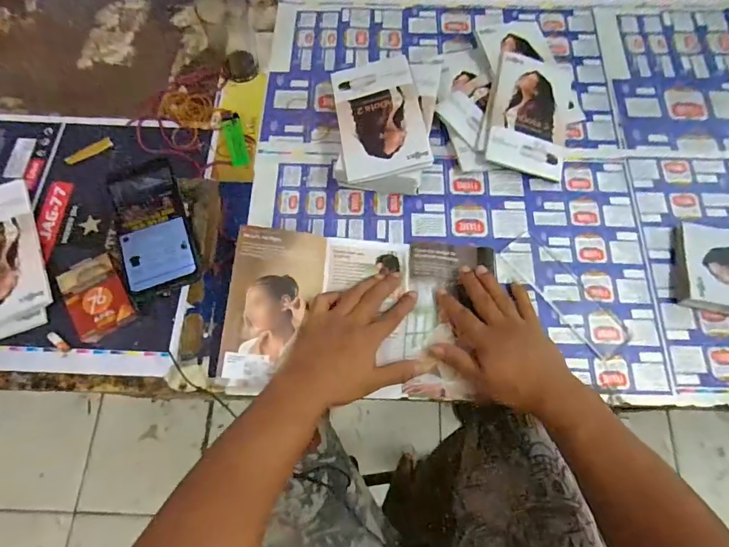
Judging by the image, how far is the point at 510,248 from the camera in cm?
52.1

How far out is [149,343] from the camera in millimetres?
477

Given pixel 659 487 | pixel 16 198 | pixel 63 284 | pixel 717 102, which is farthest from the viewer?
pixel 717 102

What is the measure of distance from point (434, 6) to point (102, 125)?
520mm

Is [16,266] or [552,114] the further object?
[552,114]

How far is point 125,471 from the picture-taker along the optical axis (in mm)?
1107

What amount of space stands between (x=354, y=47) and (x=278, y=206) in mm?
281

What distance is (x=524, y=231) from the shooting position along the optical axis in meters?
0.529

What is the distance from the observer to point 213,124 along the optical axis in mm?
582

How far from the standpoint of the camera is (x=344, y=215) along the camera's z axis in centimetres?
53.7

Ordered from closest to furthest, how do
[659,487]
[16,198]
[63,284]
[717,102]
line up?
[659,487] < [63,284] < [16,198] < [717,102]

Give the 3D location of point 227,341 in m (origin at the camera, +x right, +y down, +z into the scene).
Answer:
(-0.146, 0.072, 0.460)

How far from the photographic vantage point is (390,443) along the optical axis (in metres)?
1.139

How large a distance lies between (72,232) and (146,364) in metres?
0.198

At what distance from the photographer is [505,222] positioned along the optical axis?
0.533m

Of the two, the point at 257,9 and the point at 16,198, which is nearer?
the point at 16,198

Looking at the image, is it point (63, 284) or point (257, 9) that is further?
point (257, 9)

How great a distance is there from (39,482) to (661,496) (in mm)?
1356

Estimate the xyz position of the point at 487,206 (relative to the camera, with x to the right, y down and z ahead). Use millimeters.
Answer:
(153, -83, 540)

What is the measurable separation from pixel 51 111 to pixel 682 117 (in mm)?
857

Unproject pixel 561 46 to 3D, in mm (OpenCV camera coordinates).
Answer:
(290, -334, 635)

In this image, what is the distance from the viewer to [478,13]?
0.664m

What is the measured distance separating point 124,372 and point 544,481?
0.450 m
